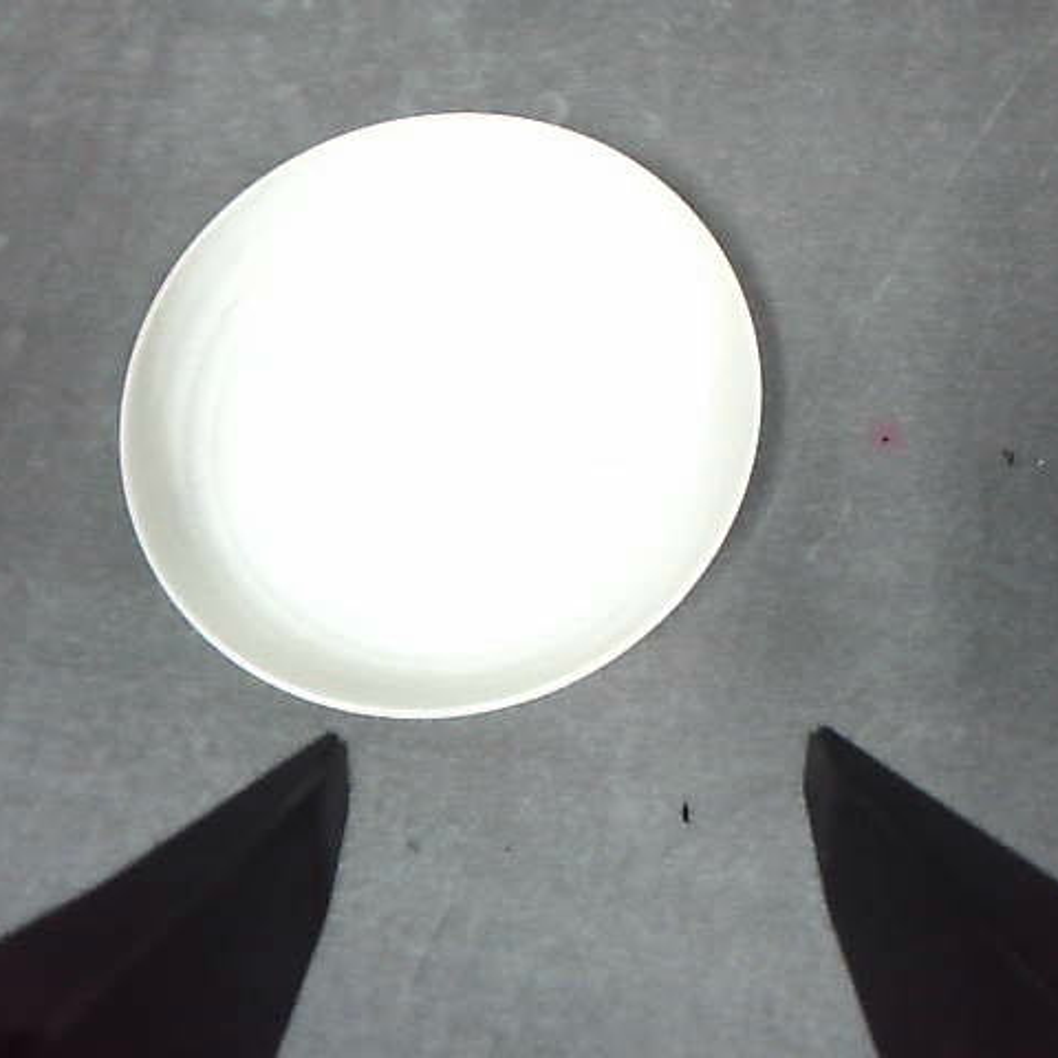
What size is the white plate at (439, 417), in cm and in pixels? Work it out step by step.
Real size ≈ 20.0 cm
Edges: (122, 415), (757, 415)
Size in pixels = 757 - 122 = 635 px
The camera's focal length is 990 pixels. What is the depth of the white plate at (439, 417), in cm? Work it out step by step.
Distance = focal length · real size / size in pixels = 990 · 20.0 / 635 = 31.2 cm
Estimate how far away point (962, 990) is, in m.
0.083
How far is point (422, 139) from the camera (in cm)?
34.3
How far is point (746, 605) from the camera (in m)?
0.309
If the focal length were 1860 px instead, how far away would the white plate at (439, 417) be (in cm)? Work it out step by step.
Distance = focal length · real size / size in pixels = 1860 · 20.0 / 635 = 58.6 cm
